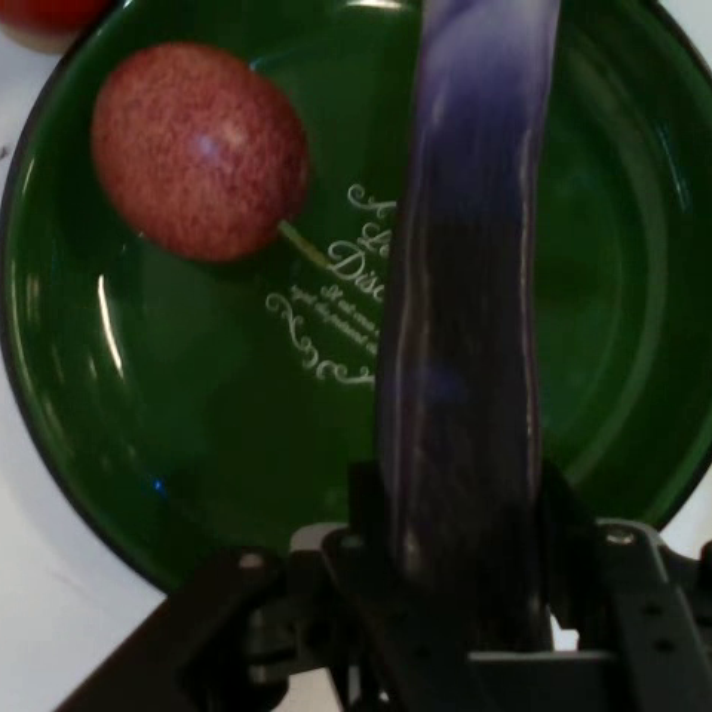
the reddish fruit - width (centimetres): 7
closer to camera (the reddish fruit vs the green plate): reddish fruit
